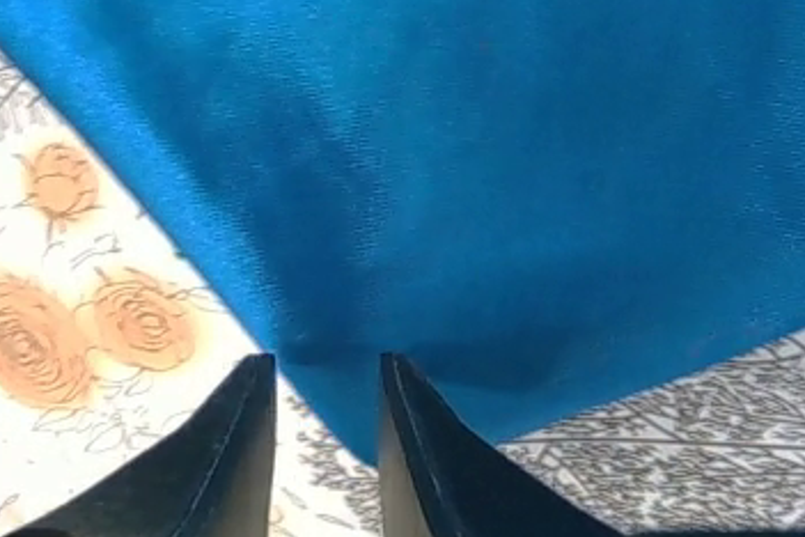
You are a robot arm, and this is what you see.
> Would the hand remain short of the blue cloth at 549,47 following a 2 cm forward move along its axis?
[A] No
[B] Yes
B
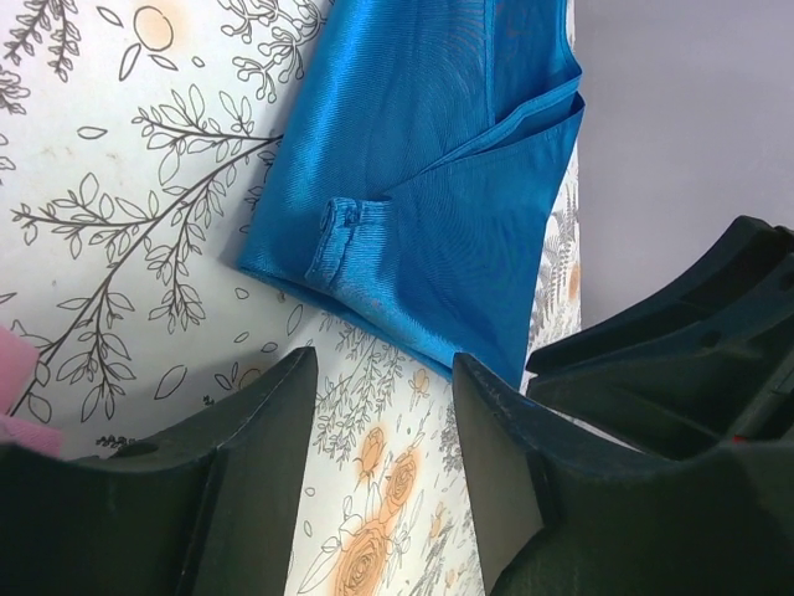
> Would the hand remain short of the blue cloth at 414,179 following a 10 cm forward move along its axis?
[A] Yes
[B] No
B
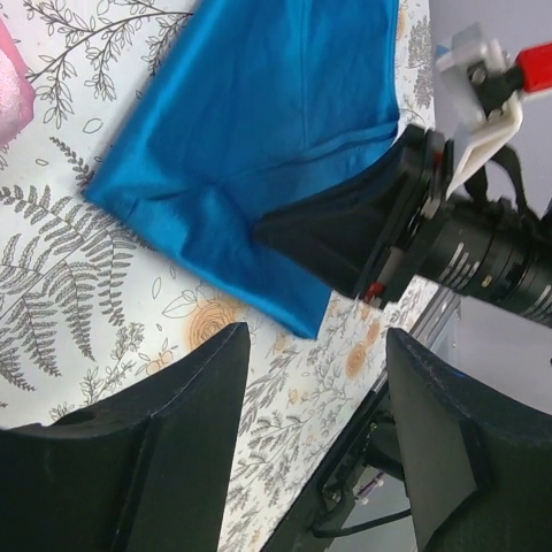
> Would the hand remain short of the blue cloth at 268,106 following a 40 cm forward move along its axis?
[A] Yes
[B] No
B
